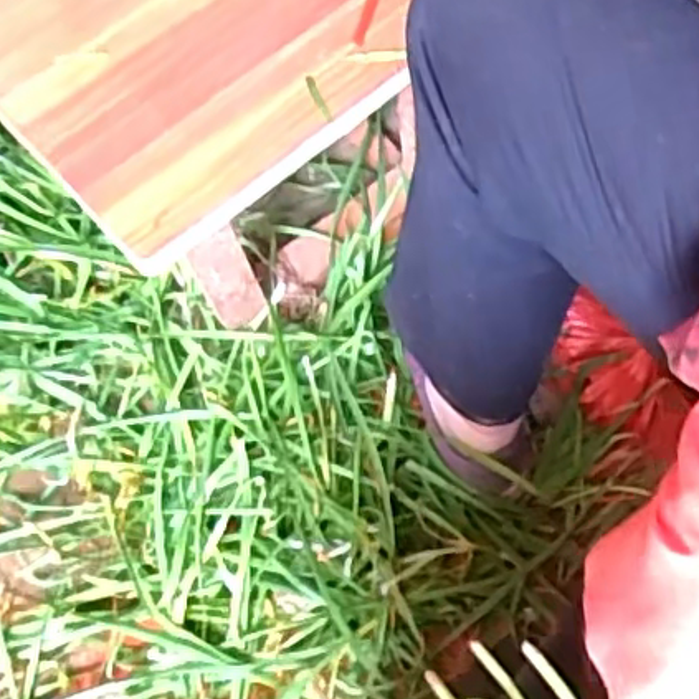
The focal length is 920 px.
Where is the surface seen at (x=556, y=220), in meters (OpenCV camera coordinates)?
(0.102, -0.064, 0.440)

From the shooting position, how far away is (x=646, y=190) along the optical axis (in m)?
0.401

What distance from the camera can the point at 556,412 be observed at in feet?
2.545

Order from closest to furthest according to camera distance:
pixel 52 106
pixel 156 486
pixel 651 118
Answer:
pixel 651 118 → pixel 52 106 → pixel 156 486

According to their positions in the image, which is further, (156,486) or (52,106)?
(156,486)

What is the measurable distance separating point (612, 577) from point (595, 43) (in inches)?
9.00

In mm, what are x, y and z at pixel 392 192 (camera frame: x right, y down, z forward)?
(40, -137, 799)

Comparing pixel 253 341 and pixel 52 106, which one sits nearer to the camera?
pixel 52 106

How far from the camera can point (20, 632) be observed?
2.534ft

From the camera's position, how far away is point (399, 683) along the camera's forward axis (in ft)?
2.307

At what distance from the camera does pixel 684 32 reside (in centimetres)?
38.8

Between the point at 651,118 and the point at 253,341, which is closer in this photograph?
the point at 651,118

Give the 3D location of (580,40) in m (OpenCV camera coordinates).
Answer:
(0.103, -0.138, 0.394)

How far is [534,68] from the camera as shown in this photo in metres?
0.401

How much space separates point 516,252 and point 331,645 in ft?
1.140

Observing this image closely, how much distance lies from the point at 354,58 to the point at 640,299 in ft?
0.849

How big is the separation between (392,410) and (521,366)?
0.170 meters

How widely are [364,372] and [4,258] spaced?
0.296 metres

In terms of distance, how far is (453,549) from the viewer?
71.3cm

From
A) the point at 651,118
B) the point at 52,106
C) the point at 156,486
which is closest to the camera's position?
the point at 651,118

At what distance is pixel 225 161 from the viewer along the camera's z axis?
56.5cm

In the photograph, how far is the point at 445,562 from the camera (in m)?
0.710

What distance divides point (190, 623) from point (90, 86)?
39.9 centimetres
